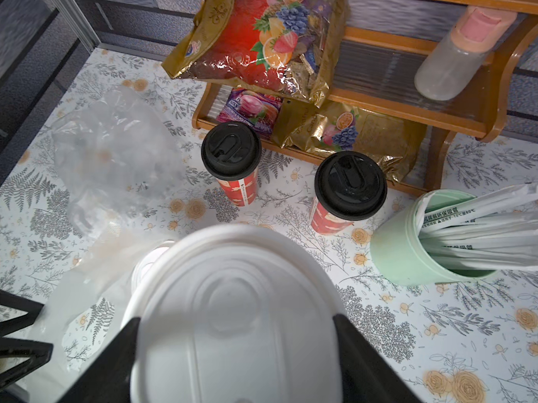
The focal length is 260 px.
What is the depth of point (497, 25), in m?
0.286
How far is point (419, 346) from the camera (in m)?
0.404
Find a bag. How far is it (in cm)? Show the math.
Pixel: (263, 40)
Endpoints: (194, 24), (338, 51)
Size in the image = √((338 − 194)² + (51 − 24)²) = 147 px
Physical size ≈ 23.3 cm
Distance = focal length × physical size ÷ size in the image = 260 × 23.3 ÷ 147 = 41.2 cm
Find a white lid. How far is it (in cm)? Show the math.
Pixel: (235, 301)
Endpoints: (123, 319), (331, 319)
Size in the image = 331 − 123 = 208 px
Physical size ≈ 7.0 cm
Distance = focal length × physical size ÷ size in the image = 260 × 7.0 ÷ 208 = 8.8 cm
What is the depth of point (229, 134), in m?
0.371
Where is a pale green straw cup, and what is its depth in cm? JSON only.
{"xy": [399, 256], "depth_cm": 37.1}
